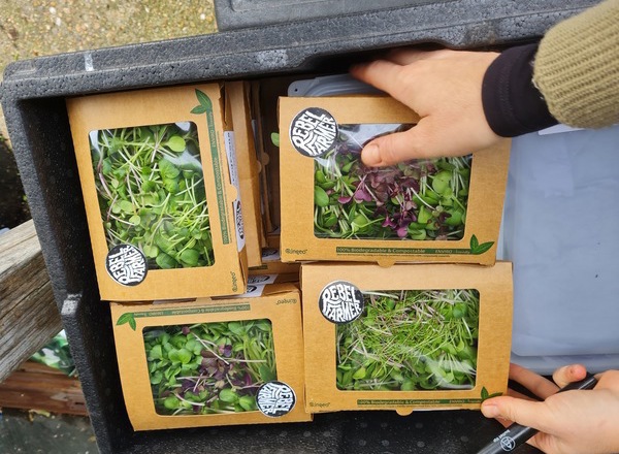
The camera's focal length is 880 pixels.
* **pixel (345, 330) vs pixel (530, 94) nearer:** Pixel (530, 94)
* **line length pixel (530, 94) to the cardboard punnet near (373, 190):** 0.153 meters
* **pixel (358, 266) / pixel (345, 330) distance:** 0.059 meters
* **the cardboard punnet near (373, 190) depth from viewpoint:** 0.704 meters
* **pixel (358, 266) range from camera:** 0.721 meters
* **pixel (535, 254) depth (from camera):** 0.775 meters
